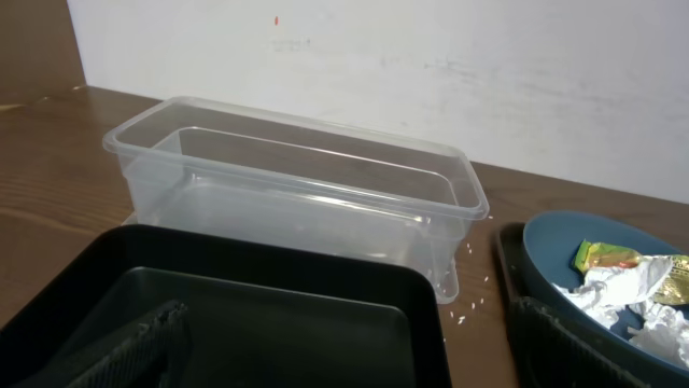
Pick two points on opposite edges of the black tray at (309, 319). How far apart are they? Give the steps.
Real size ~ 27.1 cm
Opposite edges: (27, 306), (435, 306)
Size in the image = 435 - 27 = 408 px
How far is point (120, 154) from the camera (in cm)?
27.5
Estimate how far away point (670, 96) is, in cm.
52.0
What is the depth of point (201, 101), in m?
0.380
